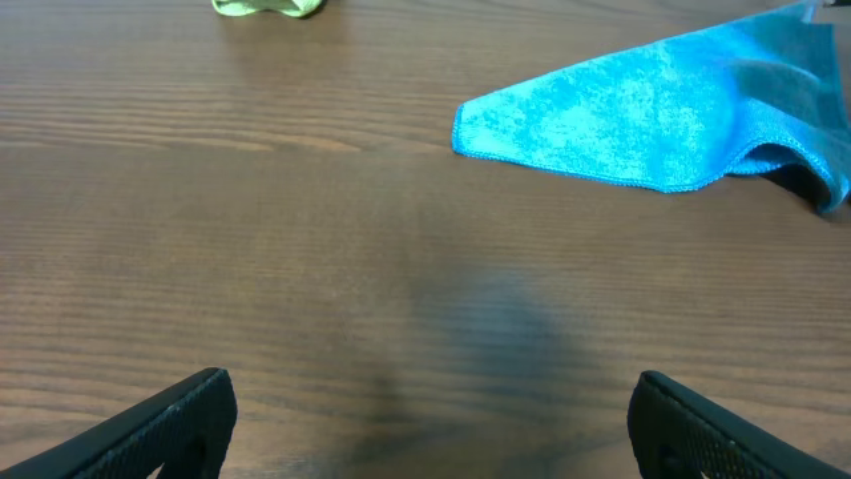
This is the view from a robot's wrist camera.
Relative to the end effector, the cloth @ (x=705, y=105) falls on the right.
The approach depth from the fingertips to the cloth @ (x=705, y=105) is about 255 mm.
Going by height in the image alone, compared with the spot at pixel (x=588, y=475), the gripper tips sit higher.
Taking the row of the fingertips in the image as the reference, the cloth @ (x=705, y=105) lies above it.
